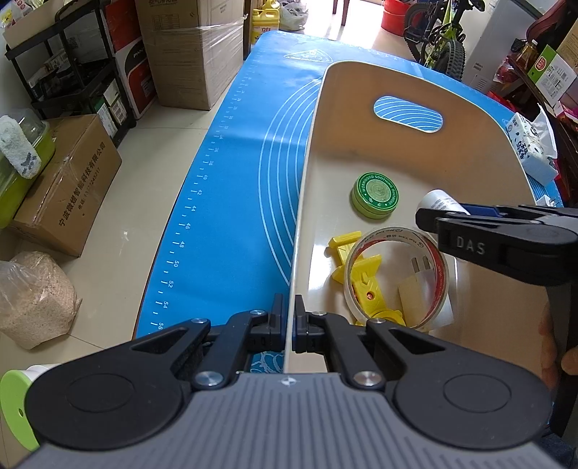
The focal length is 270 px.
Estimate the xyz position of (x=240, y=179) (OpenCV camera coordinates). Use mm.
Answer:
(-53, -60, 277)

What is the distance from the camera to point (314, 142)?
10.89 inches

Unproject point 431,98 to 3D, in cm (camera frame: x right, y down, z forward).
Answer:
(14.4, -14.2, 22.3)

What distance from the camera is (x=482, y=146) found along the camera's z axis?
229mm

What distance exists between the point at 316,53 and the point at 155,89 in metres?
0.783

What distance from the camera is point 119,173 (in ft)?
2.588

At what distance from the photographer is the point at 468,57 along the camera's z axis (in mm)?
999

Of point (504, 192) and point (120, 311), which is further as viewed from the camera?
point (120, 311)

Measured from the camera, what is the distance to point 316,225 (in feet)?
0.851

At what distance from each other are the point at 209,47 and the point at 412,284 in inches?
37.28

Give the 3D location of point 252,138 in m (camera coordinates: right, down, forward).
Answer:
(-0.045, -0.116, 0.303)

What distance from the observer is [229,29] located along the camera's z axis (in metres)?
0.795

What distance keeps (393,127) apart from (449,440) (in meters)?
0.290

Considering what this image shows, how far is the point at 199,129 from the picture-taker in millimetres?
909

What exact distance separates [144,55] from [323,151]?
94.7cm

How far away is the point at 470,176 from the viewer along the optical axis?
258 mm

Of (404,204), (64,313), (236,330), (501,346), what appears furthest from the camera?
(64,313)

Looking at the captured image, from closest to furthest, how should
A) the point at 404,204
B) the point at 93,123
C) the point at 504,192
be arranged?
1. the point at 504,192
2. the point at 404,204
3. the point at 93,123

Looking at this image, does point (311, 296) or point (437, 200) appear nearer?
point (437, 200)

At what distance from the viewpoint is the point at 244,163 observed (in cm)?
28.6

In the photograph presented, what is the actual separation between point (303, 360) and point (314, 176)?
0.183m

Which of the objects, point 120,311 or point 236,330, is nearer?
point 236,330

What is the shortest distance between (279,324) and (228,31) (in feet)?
3.608
